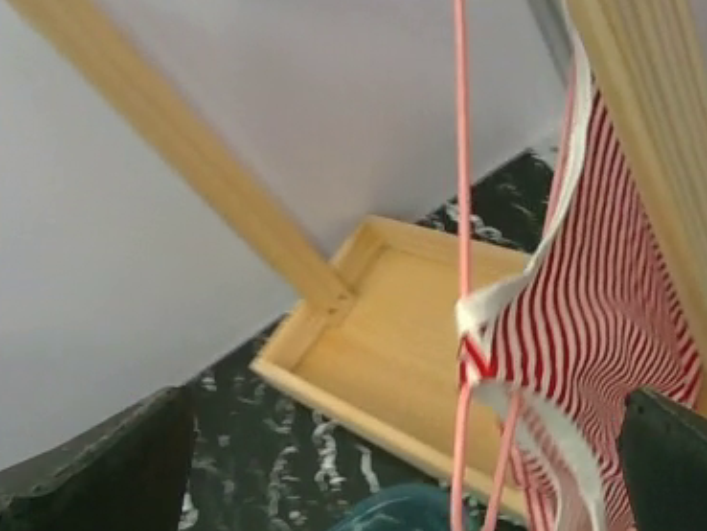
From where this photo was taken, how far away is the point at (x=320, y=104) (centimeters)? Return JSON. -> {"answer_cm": 84.1}
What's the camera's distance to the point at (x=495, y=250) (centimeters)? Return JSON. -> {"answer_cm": 81.0}
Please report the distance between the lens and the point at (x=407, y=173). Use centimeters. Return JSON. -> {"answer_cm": 92.8}
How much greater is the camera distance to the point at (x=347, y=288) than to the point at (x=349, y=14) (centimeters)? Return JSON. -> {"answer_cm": 12.8}
